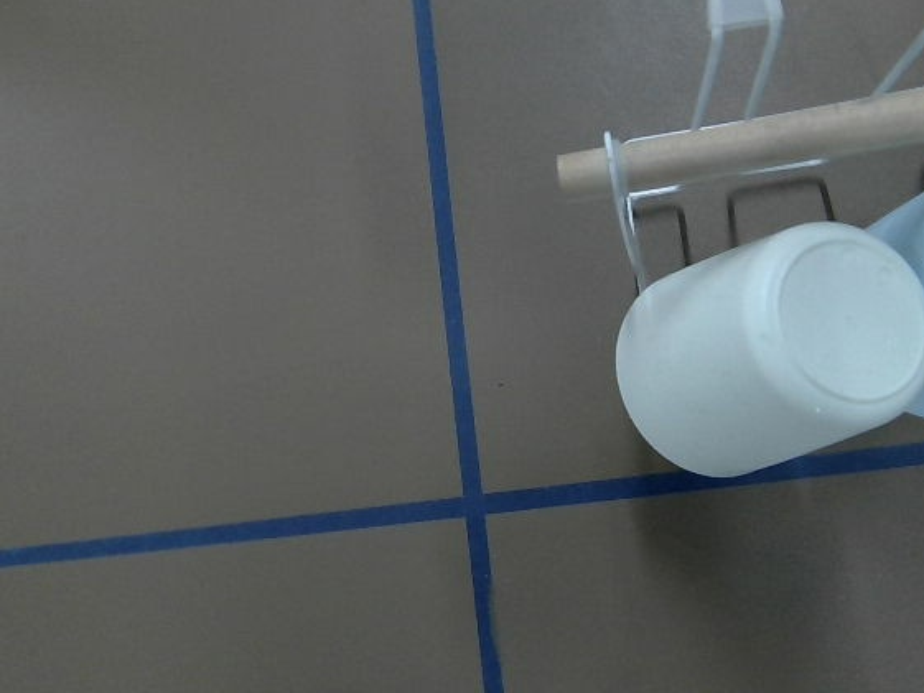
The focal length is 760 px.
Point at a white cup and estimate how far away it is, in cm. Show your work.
Location: (784, 346)
Edge pixels: (738, 249), (812, 450)
Span in the image = √((812 − 738)² + (450 − 249)²) = 214 px
True span ≈ 6.0 cm
Depth = focal length × true span ÷ span in the image = 760 × 6.0 ÷ 214 = 21.3 cm
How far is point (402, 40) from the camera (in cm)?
41.4
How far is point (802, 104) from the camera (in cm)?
36.4
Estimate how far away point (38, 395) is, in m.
0.432
